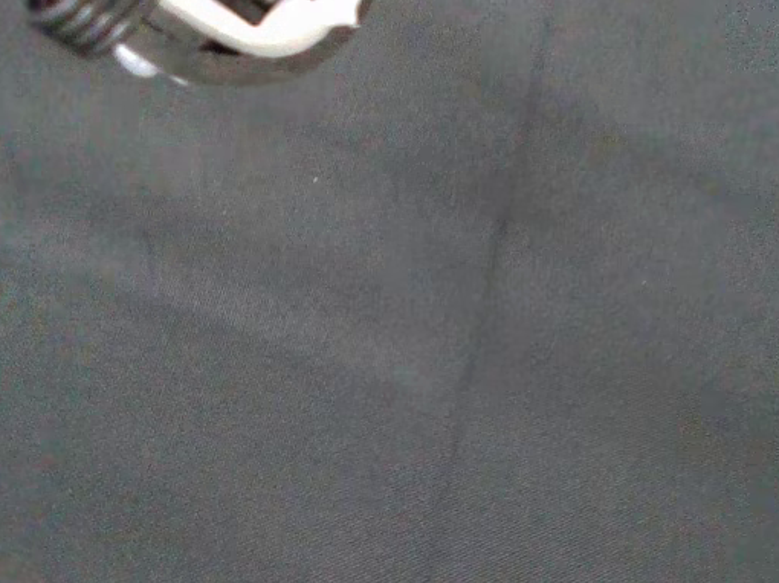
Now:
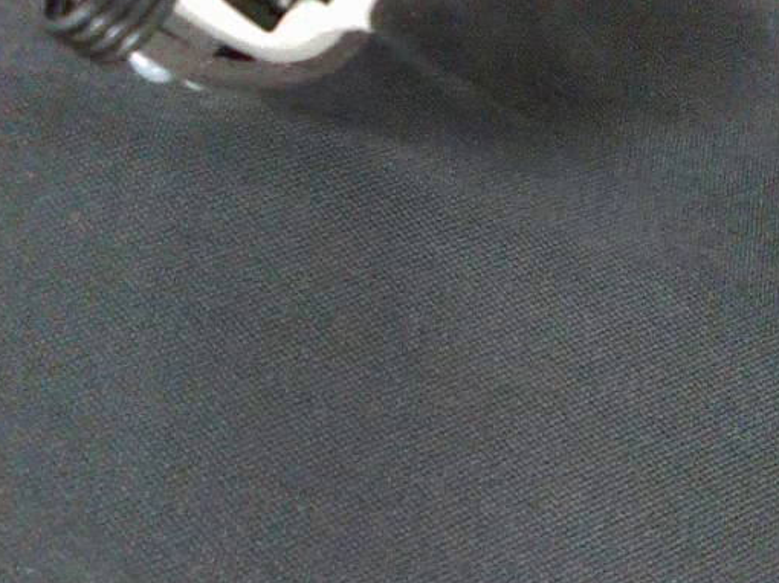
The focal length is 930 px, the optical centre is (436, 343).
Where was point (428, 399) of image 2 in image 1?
[206, 446]
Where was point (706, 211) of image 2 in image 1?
[390, 339]
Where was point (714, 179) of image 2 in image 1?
[396, 319]
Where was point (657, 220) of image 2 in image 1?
[359, 343]
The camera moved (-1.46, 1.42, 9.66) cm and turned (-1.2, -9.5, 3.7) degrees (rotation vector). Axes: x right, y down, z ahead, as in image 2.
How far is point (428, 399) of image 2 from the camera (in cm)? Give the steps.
Match in image 1: (206, 446)
Lens distortion: small
Corrected for the turn = (206, 446) rotated by (1.2, 9.5, -3.7) degrees = (371, 433)
Parallax in x = 371 - 428 = -57 px
Pixels from centre = 371 - 436 = -65 px
Depth = (focal length * move right - pixels from centre * move ahead) / parallax = (930 * (-1.46) - (-65) * 9.66) / (-57) = (-1357.8 - (-627.9)) / (-57) = -729.9 / (-57) = 12.8 cm
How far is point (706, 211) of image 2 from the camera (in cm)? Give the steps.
Match in image 1: (390, 339)
Lens distortion: small
Corrected for the turn = (390, 339) rotated by (1.2, 9.5, -3.7) degrees = (544, 317)
Parallax in x = 544 - 706 = -162 px
Pixels from centre = 544 - 436 = 108 px
Depth = (focal length * move right - pixels from centre * move ahead) / parallax = (930 * (-1.46) - 108 * 9.66) / (-162) = (-1357.8 - 1043.28) / (-162) = -2401.08 / (-162) = 14.8 cm
